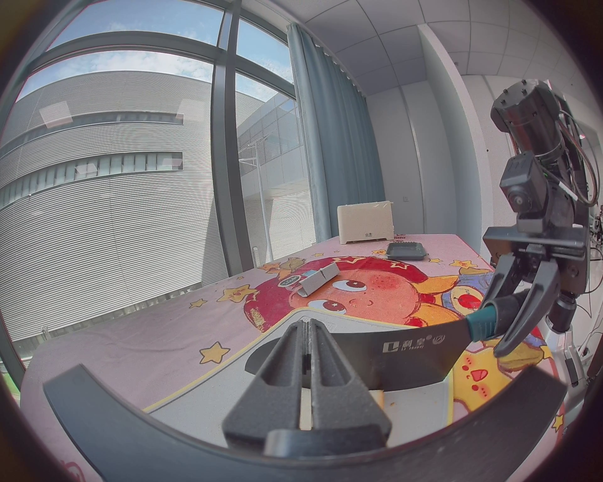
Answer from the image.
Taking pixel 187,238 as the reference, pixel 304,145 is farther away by 0.401 meters.
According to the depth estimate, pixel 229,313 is 0.240 meters from the camera.
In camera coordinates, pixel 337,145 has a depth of 1.064 meters.
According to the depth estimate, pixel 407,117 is 1.992 meters from the camera.
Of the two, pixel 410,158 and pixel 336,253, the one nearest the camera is pixel 336,253.
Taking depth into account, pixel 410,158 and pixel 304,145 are 2.158 meters apart.
